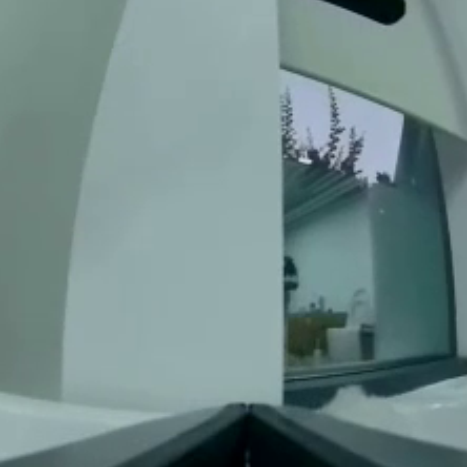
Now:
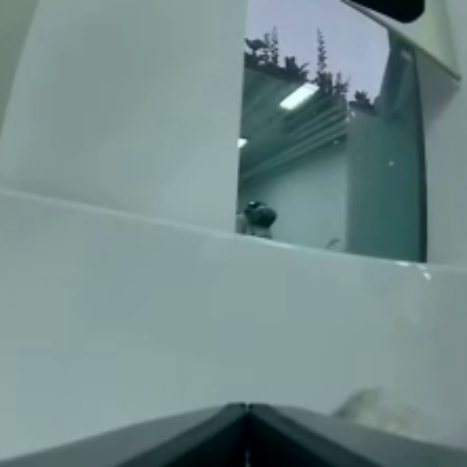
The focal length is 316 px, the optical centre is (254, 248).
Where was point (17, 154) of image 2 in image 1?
[83, 342]
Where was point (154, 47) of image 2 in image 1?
[197, 219]
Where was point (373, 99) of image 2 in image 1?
[393, 178]
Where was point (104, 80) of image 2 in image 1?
[154, 262]
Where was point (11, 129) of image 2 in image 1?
[74, 318]
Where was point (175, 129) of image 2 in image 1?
[223, 301]
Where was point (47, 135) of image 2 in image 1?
[108, 322]
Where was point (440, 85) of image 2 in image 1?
[459, 156]
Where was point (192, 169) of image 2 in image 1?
[240, 336]
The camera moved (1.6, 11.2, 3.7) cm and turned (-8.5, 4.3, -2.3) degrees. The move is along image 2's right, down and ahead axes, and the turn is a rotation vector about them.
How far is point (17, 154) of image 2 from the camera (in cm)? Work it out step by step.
In image 1: (83, 342)
Lens distortion: too large to triangulate
Depth by eye ≈ 21.0 cm
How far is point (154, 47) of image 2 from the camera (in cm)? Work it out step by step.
In image 1: (197, 219)
Lens distortion: too large to triangulate
Depth by eye ≈ 26.1 cm
